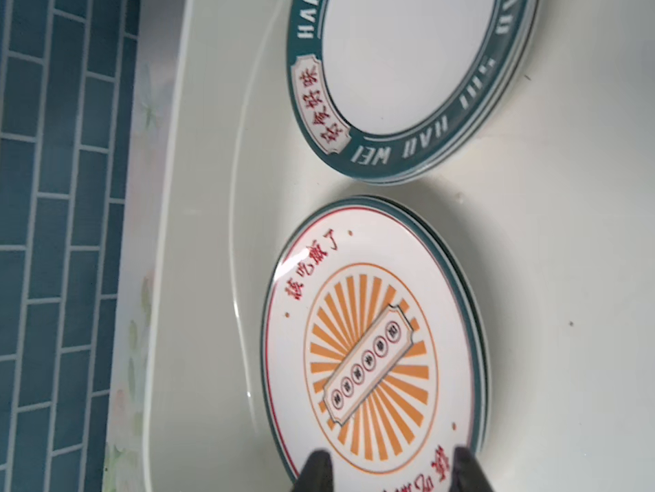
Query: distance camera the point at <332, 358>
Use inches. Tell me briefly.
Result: The z-distance from the camera to the point at <332, 358> is 11.8 inches.
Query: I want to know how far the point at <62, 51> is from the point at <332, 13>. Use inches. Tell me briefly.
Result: Going straight from the point at <62, 51> to the point at <332, 13> covers 19.1 inches.
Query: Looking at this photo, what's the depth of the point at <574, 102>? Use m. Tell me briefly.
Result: Measured from the camera, the point at <574, 102> is 0.196 meters away.
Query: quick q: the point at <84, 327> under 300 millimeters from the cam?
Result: nope
